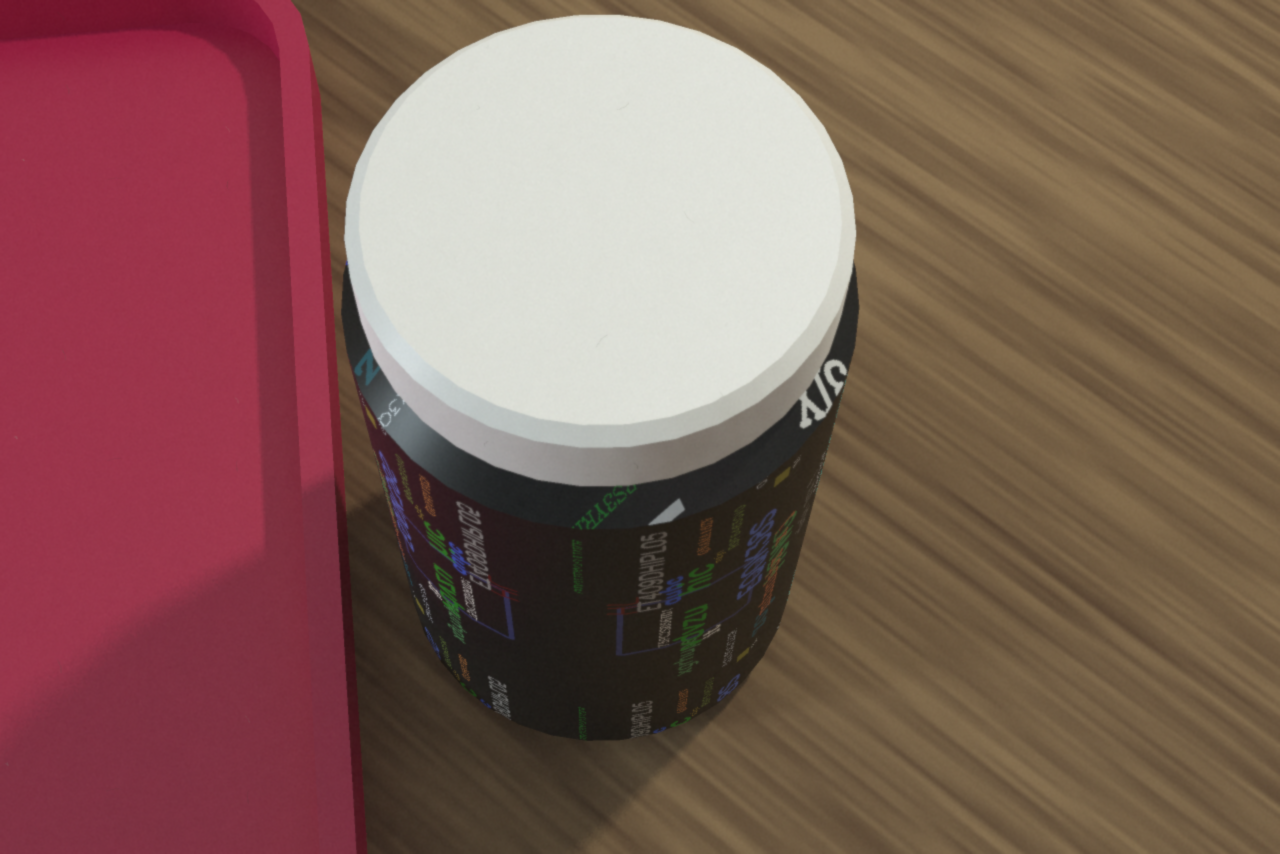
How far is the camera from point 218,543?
12.84 inches

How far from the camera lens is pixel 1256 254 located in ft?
1.186

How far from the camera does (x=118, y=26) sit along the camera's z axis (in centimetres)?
37.6

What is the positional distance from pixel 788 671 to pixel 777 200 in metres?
0.123

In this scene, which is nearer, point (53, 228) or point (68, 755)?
point (68, 755)

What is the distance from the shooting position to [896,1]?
38.8 centimetres

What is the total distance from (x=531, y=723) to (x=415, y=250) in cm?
11.4

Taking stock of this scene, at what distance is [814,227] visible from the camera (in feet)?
0.723

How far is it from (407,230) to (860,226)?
0.162 meters

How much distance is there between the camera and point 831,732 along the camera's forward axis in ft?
1.036

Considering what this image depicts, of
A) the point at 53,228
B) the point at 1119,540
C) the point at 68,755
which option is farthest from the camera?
the point at 53,228

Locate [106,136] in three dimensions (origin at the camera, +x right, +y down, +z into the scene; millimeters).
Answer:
(-109, -59, 365)

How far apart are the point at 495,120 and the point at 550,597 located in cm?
6.6

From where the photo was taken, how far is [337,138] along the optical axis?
0.370m

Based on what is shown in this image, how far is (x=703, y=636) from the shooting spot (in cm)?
27.1

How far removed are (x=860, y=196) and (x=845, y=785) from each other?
0.123 meters

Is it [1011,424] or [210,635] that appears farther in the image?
[1011,424]

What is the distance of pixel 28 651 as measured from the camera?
316 mm

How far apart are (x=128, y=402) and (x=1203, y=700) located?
0.676 ft

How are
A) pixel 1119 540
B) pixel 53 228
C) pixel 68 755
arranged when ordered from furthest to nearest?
pixel 53 228
pixel 1119 540
pixel 68 755

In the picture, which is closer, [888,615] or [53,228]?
[888,615]

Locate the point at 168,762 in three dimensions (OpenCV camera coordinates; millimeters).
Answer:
(-81, 58, 308)

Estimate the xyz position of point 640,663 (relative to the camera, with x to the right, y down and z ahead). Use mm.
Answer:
(0, 36, 273)
